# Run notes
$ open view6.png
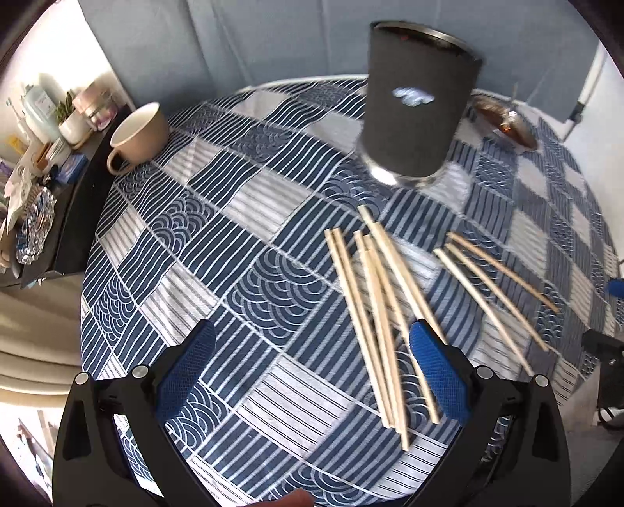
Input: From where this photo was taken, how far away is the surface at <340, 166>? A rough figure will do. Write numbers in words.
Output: Ten inches.
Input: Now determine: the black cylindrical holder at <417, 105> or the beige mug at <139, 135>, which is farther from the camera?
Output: The beige mug.
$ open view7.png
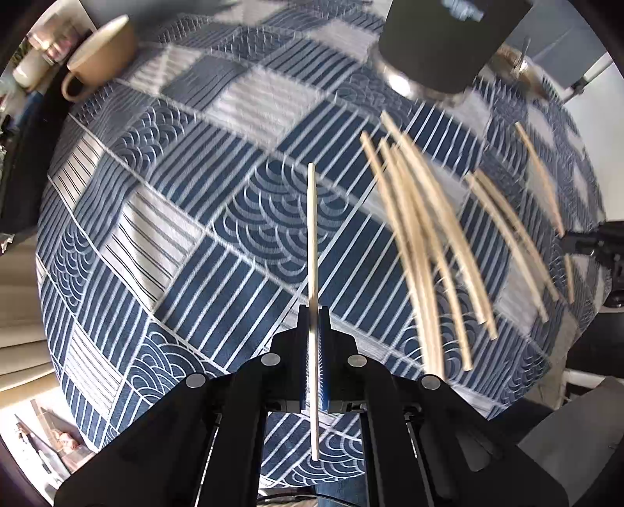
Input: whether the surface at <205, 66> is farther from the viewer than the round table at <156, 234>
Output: Yes.
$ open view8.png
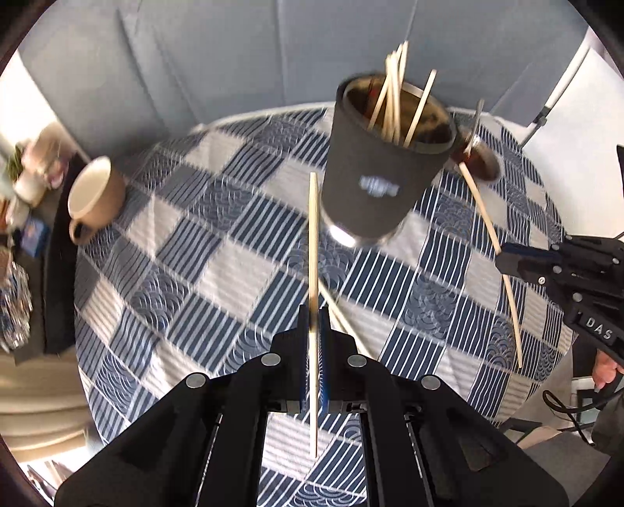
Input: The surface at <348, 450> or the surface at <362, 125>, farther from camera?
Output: The surface at <348, 450>.
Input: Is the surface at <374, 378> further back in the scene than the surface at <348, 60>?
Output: No.
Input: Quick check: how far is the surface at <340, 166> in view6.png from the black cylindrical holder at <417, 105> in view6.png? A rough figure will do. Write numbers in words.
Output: Five inches.
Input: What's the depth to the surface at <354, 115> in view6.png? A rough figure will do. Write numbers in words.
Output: Eleven inches.
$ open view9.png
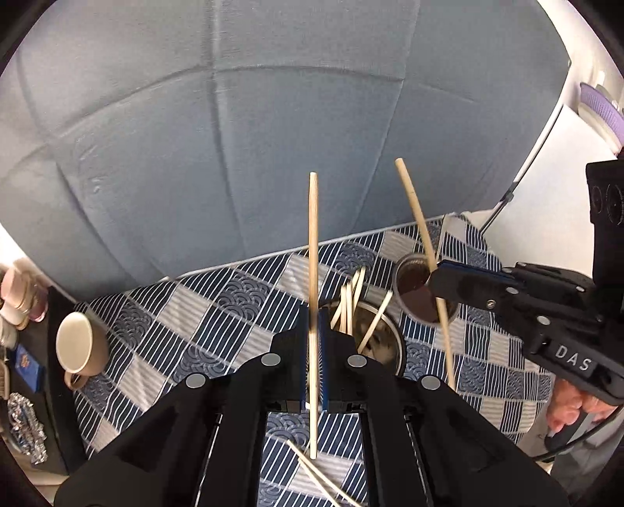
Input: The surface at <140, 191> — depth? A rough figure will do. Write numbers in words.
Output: Nine inches.
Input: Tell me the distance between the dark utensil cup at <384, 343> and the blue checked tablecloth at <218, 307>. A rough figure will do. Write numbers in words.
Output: Ten inches.
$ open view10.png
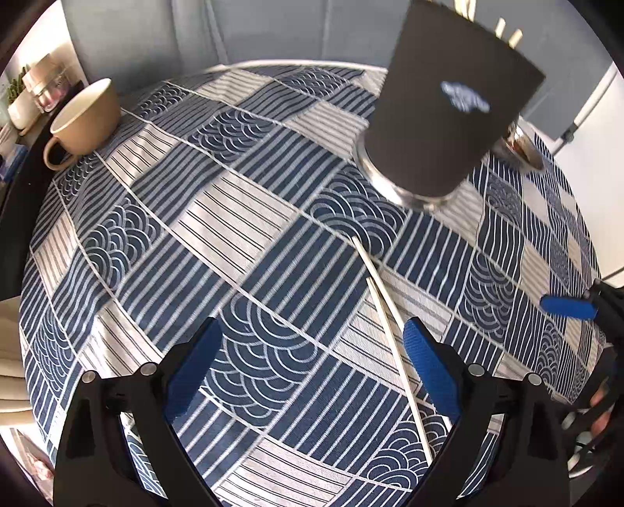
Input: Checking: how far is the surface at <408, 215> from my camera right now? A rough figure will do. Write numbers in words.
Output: Eight inches.
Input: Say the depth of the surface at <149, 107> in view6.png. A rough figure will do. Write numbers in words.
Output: Ten inches.
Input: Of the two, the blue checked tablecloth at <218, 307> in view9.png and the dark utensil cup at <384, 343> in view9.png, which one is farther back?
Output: The blue checked tablecloth.
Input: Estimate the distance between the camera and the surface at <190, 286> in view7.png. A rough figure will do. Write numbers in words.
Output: Six inches.
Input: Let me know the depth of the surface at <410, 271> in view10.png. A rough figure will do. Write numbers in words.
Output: Seven inches.
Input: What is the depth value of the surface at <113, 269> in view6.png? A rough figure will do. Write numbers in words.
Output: Nine inches.
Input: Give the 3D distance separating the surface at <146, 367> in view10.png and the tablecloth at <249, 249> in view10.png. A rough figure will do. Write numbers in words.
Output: Four inches.
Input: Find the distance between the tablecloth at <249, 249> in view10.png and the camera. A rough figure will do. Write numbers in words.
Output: Seven inches.
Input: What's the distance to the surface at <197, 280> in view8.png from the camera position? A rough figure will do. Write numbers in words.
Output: Ten inches.
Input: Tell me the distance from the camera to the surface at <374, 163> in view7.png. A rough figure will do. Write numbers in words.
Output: Seven inches.
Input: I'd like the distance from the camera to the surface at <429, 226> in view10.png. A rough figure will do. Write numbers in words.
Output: Eight inches.
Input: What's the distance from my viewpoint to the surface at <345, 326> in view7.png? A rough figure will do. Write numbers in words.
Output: Six inches.
